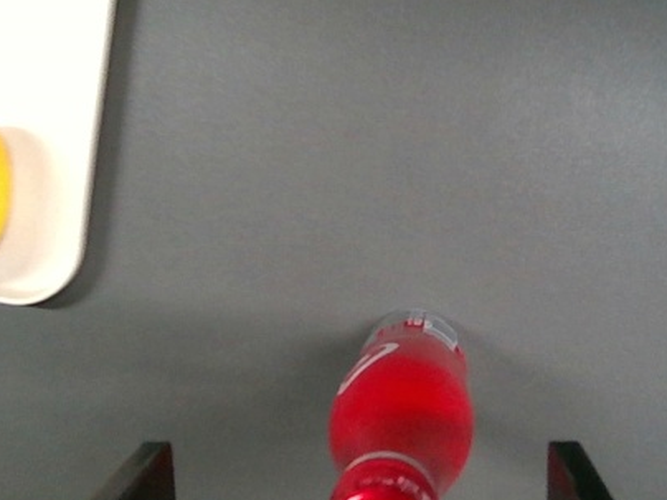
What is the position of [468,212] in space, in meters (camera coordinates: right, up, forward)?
(0.068, 0.019, 0.317)

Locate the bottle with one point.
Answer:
(400, 446)

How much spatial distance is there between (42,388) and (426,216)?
224mm

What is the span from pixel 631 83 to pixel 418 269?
0.142 metres

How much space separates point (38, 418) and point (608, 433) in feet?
0.983

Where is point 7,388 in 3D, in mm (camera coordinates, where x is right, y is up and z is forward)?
(-173, -74, 358)

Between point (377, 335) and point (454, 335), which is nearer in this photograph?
point (377, 335)

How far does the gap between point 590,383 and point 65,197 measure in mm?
287

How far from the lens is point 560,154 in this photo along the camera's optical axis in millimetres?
309

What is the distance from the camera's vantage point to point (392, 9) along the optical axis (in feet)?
1.041

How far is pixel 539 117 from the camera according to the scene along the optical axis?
0.310 metres

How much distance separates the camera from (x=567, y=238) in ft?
1.020

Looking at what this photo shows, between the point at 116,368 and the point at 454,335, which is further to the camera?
the point at 116,368

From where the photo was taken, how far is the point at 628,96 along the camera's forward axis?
30.3 centimetres

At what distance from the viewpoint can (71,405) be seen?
1.159ft

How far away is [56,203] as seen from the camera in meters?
0.344

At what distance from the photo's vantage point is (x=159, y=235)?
1.118 ft
